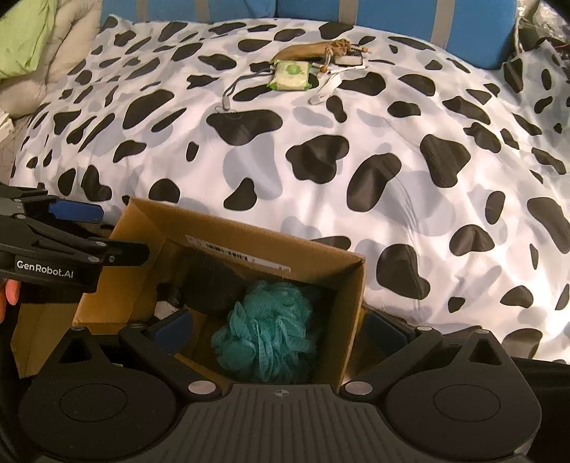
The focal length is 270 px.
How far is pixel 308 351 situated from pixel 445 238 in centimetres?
18.2

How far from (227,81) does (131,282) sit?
13.27 inches

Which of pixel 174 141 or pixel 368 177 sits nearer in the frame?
pixel 368 177

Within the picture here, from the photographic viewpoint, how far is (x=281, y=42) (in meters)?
0.441

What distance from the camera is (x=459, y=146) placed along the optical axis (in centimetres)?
27.5

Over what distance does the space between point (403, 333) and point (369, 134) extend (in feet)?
0.895

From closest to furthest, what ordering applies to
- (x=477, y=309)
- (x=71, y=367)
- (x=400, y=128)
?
(x=71, y=367) → (x=477, y=309) → (x=400, y=128)

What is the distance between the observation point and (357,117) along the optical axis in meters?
0.312

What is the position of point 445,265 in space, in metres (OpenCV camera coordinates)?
(0.176, 0.019, 0.249)

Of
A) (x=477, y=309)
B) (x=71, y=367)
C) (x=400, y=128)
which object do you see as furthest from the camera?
(x=400, y=128)

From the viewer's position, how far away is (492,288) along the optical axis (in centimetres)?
23.5

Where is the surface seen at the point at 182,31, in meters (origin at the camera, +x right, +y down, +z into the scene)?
(-0.281, -0.611, 0.528)

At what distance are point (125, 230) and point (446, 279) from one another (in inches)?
14.34

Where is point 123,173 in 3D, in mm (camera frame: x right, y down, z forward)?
(-226, -106, 321)

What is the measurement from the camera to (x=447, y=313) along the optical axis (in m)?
0.272

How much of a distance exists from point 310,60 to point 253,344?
45.9 cm

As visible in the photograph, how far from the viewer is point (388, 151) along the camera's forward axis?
281 mm

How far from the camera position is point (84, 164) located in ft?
1.105

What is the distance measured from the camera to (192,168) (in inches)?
11.80

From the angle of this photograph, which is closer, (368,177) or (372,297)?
(368,177)

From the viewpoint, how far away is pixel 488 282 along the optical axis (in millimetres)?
235

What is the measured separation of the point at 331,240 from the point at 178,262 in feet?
0.700

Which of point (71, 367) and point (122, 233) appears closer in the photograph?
point (71, 367)
